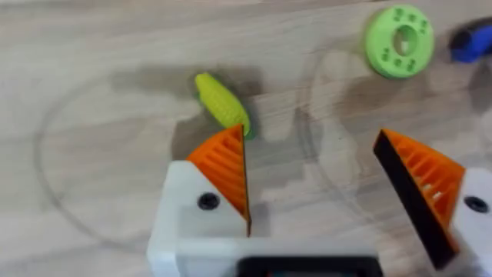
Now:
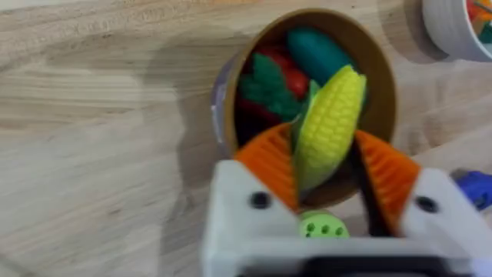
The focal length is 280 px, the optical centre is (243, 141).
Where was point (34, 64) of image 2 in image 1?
out of view
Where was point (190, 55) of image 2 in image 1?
out of view
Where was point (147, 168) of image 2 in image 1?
out of view
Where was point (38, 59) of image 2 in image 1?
out of view
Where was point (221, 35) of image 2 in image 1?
out of view
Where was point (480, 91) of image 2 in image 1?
out of view
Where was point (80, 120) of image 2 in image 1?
out of view
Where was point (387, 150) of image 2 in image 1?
on the gripper
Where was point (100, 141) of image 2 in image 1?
out of view
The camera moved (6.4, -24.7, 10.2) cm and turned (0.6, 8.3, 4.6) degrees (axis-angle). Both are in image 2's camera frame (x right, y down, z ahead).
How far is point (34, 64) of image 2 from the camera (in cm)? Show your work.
Match in image 1: out of view, so can't triangulate
Depth by eye: about 23.0 cm
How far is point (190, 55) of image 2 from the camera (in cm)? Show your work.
Match in image 1: out of view, so can't triangulate
Depth by eye: about 27.2 cm
